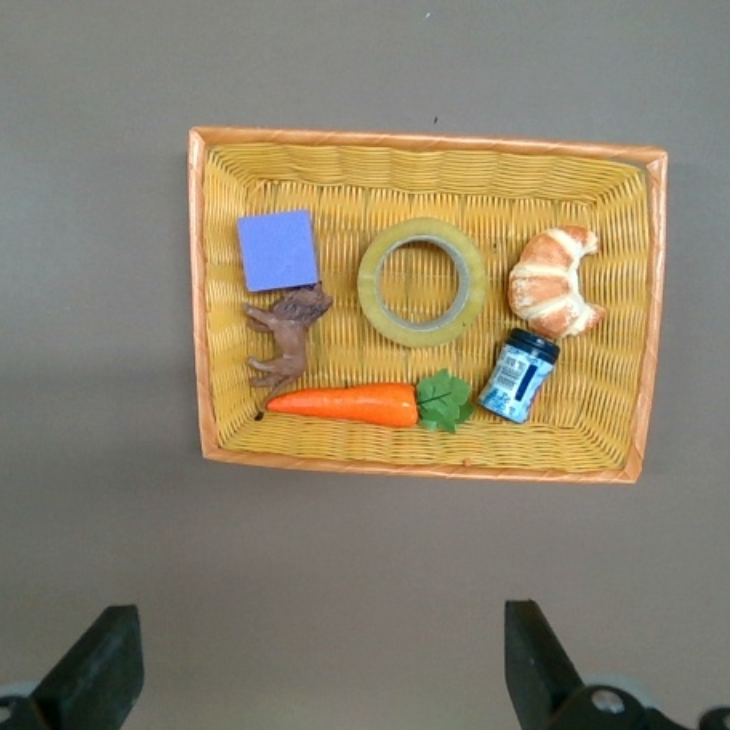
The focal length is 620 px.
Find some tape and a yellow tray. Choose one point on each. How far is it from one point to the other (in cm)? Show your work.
Tape: at (442, 328), depth ~ 54.4 cm
Yellow tray: at (501, 191), depth ~ 55.7 cm
Offset across the image ~ 13.7 cm
Depth offset = 55.7 - 54.4 = 1.3 cm
Total distance = sqrt(offset across the image**2 + depth offset**2) = sqrt(13.7**2 + 1.3**2) = 13.8 cm
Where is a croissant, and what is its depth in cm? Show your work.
Position in the image: (545, 296)
Opposite edges: (550, 229), (559, 336)
Apparent size = sqrt((559 - 550)**2 + (336 - 229)**2) = 107 px
Actual size ~ 9.4 cm
Depth = focal length * actual size / apparent size = 620 * 9.4 / 107 = 54.5 cm
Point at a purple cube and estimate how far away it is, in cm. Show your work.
Position in the image: (277, 248)
Opposite edges: (272, 214), (283, 287)
Apparent size = sqrt((283 - 272)**2 + (287 - 214)**2) = 74 px
Actual size ~ 6.0 cm
Depth = focal length * actual size / apparent size = 620 * 6.0 / 74 = 50.3 cm
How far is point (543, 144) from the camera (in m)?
0.50
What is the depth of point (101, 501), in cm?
62.2
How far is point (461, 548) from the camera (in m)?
0.62
